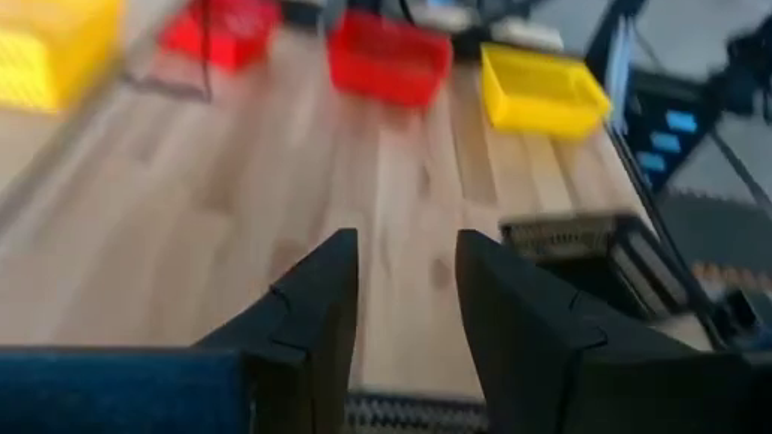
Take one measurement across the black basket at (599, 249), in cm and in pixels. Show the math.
Actual span: about 15.3 cm
Edge pixels: (546, 218), (689, 297)
Span in the image = sqrt((689 - 546)^2 + (297 - 218)^2) = 163 px
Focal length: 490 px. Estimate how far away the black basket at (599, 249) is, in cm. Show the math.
Depth = focal length * actual span / span in the image = 490 * 15.3 / 163 = 46.0 cm
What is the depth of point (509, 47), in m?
0.76
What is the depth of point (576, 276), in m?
0.46
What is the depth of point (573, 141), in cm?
63.8
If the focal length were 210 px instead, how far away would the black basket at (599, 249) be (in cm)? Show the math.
Depth = focal length * actual span / span in the image = 210 * 15.3 / 163 = 19.7 cm
